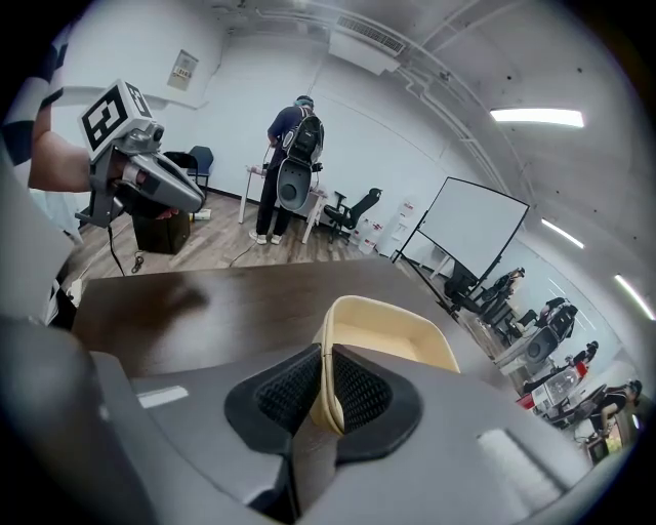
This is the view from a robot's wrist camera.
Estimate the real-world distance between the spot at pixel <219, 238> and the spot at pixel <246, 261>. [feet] 1.6
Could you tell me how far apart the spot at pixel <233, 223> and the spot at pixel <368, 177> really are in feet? 7.9
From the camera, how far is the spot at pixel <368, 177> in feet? 8.7
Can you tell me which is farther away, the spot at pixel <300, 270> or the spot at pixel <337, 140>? spot at pixel <337, 140>
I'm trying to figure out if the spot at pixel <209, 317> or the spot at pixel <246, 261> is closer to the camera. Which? spot at pixel <209, 317>
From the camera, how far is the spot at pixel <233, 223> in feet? 6.2
